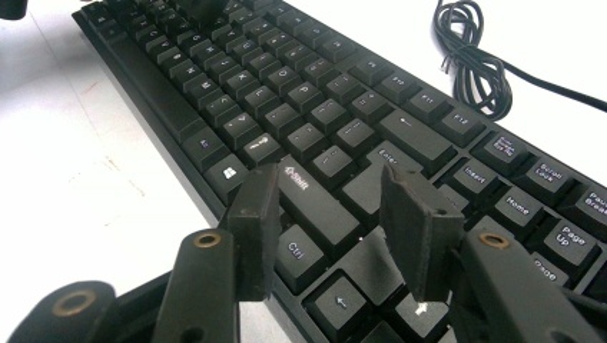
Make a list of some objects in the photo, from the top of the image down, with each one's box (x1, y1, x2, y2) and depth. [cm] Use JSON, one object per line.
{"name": "black keyboard", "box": [73, 0, 607, 342], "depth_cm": 17.8}
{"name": "coiled black cable", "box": [434, 0, 607, 120], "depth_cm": 18.1}

